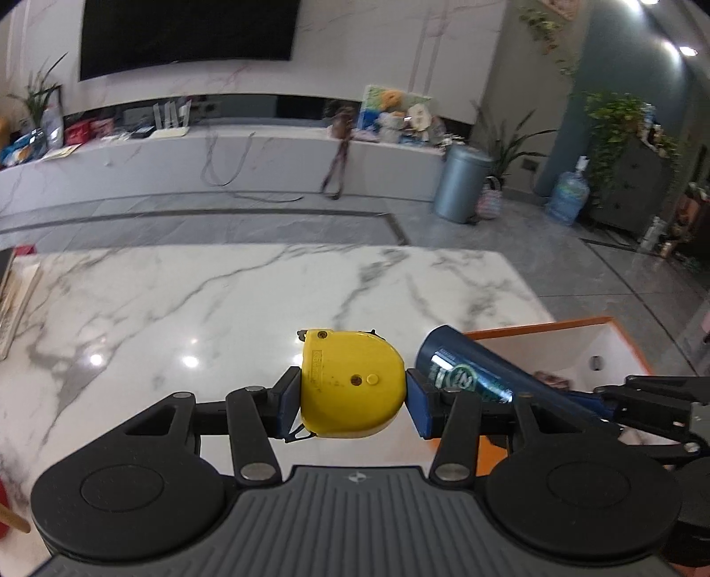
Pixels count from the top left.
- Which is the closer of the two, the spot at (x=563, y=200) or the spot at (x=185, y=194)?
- The spot at (x=185, y=194).
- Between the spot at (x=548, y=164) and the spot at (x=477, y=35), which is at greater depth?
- The spot at (x=548, y=164).
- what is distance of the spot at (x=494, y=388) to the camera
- 0.16 m.
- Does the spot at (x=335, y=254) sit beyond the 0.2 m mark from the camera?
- Yep.
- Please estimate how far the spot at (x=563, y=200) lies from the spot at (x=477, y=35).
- 1.36 m.
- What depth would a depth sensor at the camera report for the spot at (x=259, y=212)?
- 1.42 m.
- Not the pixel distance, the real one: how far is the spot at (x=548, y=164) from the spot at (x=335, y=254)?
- 2.31 m.
